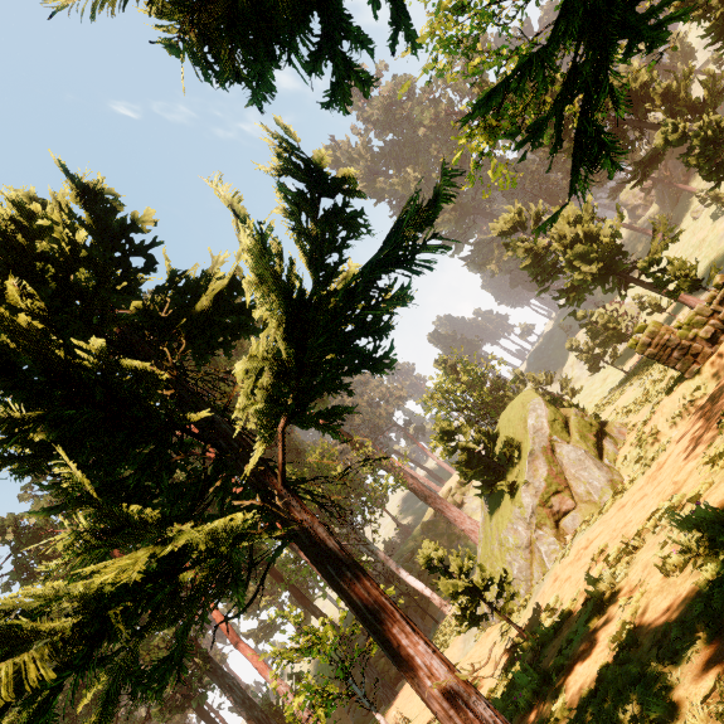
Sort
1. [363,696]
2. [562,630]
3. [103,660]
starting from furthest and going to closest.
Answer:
[363,696] > [562,630] > [103,660]

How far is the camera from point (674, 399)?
13.5 m

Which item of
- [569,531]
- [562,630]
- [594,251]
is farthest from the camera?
[594,251]

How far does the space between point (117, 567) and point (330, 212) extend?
3.07 m

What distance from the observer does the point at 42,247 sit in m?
5.50

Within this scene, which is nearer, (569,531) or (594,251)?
(569,531)

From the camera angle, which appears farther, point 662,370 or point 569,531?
point 662,370

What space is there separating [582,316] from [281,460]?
34.9 meters

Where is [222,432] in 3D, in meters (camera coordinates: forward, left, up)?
(5.02, 1.72, -0.86)

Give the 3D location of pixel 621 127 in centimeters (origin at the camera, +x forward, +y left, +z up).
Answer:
(3154, -2070, 1869)

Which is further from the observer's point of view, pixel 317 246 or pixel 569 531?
pixel 569 531

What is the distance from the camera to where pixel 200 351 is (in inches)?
257

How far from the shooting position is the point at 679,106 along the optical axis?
25959mm

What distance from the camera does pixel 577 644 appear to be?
672 centimetres

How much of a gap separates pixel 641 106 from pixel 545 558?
35.4 meters

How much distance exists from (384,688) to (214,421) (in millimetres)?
33193

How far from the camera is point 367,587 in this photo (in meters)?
3.90

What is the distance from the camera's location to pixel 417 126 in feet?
222

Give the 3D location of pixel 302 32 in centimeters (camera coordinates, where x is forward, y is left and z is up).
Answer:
(247, 36, 202)

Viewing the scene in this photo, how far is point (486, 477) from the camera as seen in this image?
2032 centimetres

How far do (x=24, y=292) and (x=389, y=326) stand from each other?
3725mm

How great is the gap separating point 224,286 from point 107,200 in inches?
83.6

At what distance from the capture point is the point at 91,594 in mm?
2530
